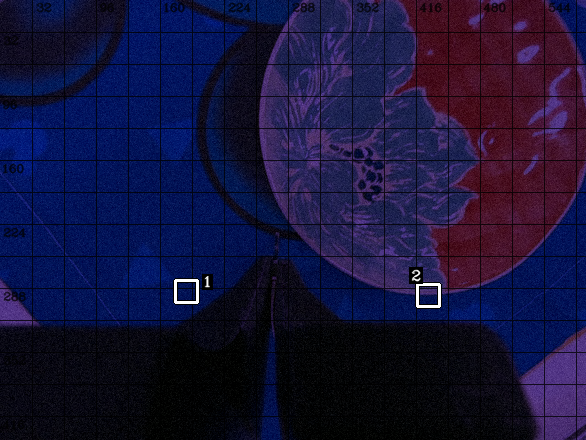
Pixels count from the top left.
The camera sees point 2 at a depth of 25cm.
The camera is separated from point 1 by 24cm.
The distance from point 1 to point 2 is 17cm.
